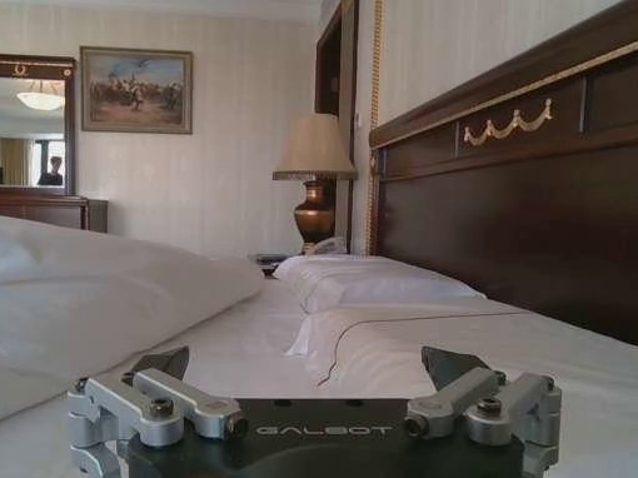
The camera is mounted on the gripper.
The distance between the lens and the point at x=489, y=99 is 117 cm.
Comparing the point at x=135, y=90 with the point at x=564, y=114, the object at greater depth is the point at x=135, y=90.
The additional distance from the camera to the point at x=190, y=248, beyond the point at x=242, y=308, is 230 cm.
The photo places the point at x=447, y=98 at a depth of 137 cm.
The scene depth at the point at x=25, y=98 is 328 cm.
